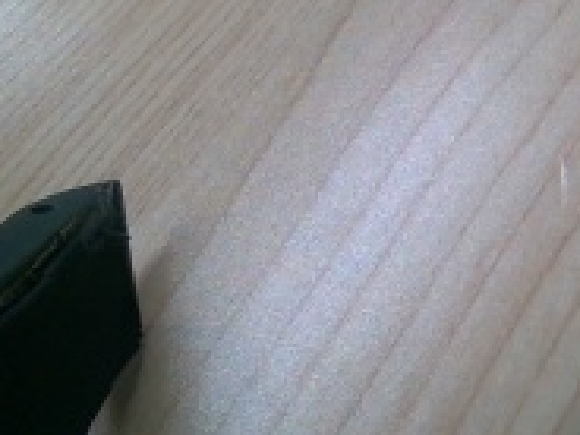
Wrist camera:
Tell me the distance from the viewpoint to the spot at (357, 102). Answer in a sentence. Seen from the camera, the spot at (357, 102) lies at a depth of 11.4 cm.
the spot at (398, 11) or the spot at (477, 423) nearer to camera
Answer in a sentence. Of the spot at (398, 11) and the spot at (477, 423), the lower depth value goes to the spot at (477, 423).
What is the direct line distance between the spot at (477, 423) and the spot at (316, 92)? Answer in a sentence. The distance from the spot at (477, 423) to the spot at (316, 92) is 5.9 cm.
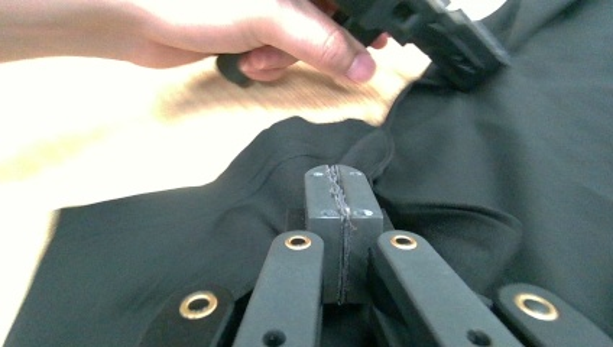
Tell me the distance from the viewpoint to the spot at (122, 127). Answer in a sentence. Seen from the camera, the spot at (122, 127) lies at a depth of 18.9 cm.
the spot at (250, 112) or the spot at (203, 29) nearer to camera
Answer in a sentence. Of the spot at (250, 112) and the spot at (203, 29), the lower depth value goes to the spot at (203, 29).
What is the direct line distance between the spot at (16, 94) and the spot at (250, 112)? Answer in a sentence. The distance from the spot at (16, 94) to the spot at (250, 112) is 17.1 cm.
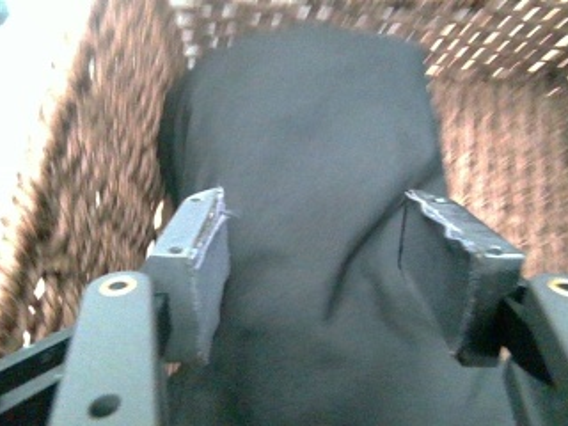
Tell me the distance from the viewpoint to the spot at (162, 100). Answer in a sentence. Seen from the camera, the spot at (162, 100) lies at a depth of 19.9 cm.
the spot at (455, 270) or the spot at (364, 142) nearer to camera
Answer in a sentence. Of the spot at (455, 270) and the spot at (364, 142), the lower depth value goes to the spot at (455, 270).
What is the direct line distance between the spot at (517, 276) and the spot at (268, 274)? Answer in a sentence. The distance from the spot at (517, 276) to the spot at (268, 274) is 8.4 cm.
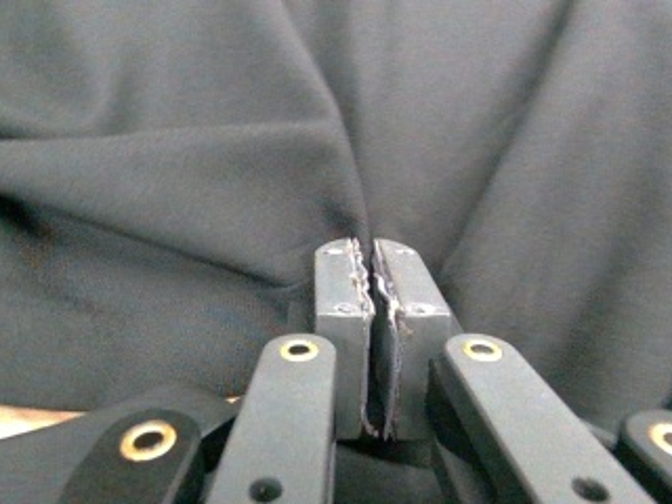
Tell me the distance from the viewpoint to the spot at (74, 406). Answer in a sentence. Seen from the camera, the spot at (74, 406) lies at a depth of 10.4 cm.
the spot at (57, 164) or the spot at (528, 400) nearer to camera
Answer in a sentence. Of the spot at (57, 164) and the spot at (528, 400), the lower depth value goes to the spot at (528, 400).
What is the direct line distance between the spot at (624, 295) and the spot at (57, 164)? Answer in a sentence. The distance from the spot at (624, 295) to the spot at (57, 164) is 15.5 cm.
